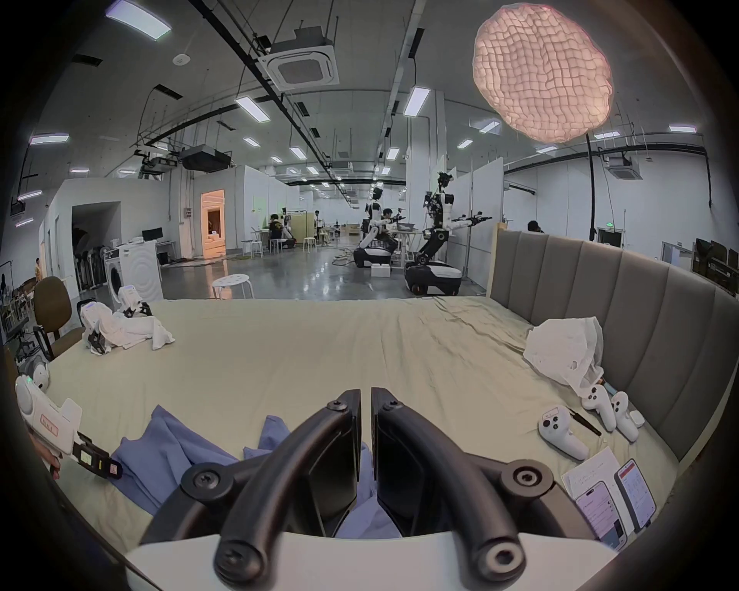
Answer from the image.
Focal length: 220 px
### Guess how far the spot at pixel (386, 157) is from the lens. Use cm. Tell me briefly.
Roughly 604 centimetres.

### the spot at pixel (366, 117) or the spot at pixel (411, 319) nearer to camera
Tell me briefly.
That would be the spot at pixel (411, 319).

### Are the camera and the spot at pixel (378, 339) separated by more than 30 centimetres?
yes

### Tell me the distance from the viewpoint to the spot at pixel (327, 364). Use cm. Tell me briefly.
I'd estimate 51 centimetres.

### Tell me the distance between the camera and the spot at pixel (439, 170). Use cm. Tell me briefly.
That's 341 centimetres.

